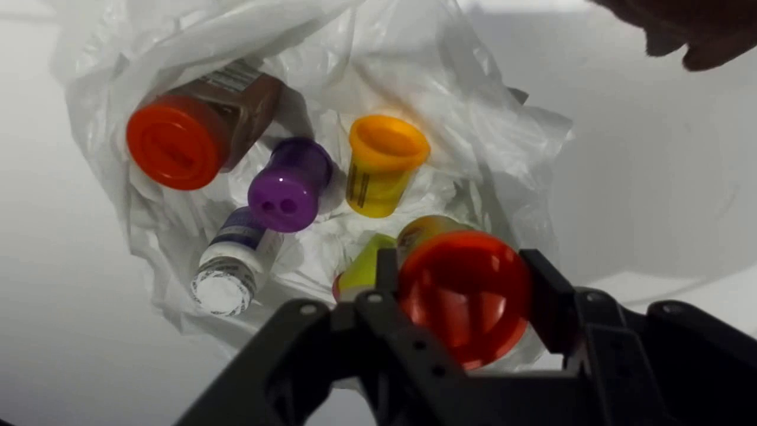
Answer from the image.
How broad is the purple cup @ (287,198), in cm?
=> approximately 4.0 centimetres
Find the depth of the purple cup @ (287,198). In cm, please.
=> approximately 27.0 centimetres
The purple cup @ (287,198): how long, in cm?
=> approximately 7.0 centimetres
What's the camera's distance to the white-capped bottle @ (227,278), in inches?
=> approximately 10.9 inches
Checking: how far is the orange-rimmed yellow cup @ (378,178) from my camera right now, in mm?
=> approximately 268 millimetres
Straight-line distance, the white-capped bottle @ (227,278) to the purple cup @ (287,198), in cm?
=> approximately 6.4 centimetres
